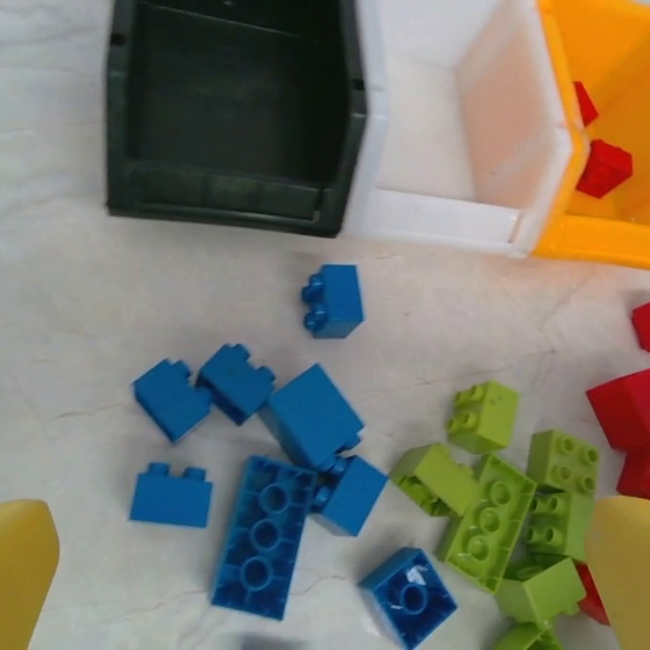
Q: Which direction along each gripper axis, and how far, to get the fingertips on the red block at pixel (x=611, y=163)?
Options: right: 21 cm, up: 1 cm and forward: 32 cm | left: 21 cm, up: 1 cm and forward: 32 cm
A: right: 21 cm, up: 1 cm and forward: 32 cm
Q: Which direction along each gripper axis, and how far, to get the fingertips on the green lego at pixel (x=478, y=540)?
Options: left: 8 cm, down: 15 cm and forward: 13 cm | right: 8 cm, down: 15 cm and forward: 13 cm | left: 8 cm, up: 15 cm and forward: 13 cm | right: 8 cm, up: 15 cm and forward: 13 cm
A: right: 8 cm, down: 15 cm and forward: 13 cm
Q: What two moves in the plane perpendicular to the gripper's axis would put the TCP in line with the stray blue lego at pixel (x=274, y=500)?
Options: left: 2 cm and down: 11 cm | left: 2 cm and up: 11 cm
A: left: 2 cm and down: 11 cm
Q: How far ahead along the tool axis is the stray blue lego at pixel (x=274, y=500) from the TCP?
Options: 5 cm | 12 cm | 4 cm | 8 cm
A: 12 cm
